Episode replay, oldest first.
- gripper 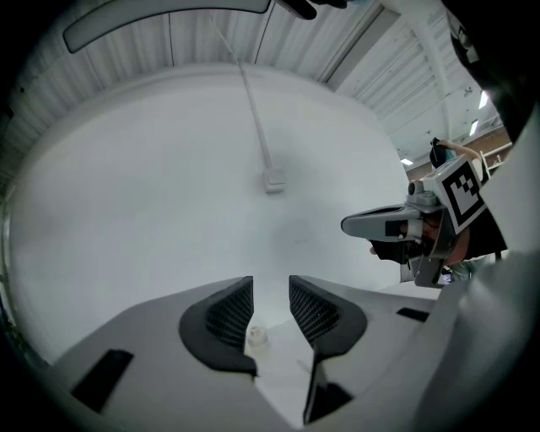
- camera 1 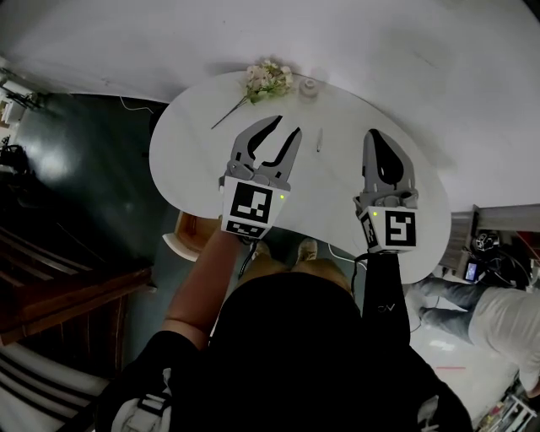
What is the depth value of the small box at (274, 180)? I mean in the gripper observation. 18.5 inches
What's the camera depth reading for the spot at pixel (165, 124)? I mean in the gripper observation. 16.4 inches
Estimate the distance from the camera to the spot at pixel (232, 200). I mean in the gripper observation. 17.8 inches
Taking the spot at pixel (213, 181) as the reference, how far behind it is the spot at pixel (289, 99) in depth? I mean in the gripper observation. 9.3 inches
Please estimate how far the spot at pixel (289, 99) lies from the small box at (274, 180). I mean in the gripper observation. 27.6 inches
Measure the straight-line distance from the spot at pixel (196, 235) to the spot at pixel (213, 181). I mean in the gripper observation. 8.2 inches
